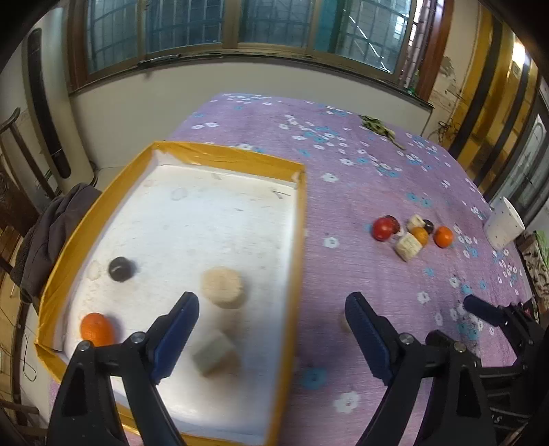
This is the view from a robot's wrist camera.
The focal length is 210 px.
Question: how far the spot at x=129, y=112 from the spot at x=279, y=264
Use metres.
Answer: 1.620 m

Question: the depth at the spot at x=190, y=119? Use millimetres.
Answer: 410 mm

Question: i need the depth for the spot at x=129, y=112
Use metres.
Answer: 1.061 m

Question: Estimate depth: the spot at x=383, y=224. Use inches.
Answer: 9.4 in

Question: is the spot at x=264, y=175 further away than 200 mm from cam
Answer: Yes

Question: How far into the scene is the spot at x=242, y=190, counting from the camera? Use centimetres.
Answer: 27.4 cm

